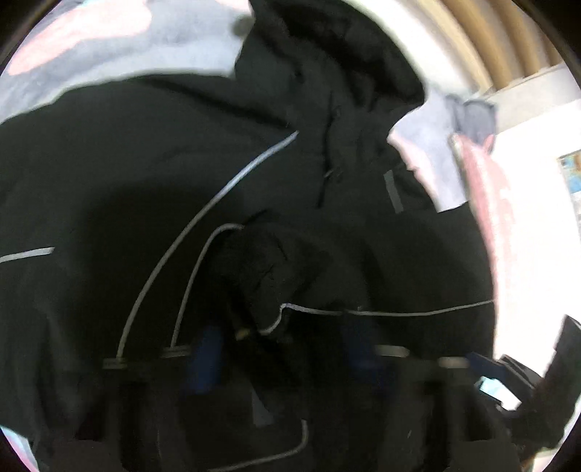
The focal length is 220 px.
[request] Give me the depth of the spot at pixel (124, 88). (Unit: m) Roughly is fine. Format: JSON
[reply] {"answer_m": 0.10}
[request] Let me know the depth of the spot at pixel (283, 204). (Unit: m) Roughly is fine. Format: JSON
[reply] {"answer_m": 0.15}
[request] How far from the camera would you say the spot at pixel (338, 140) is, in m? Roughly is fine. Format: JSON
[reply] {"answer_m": 0.18}
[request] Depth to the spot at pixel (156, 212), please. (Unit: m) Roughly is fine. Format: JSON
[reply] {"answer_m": 0.11}
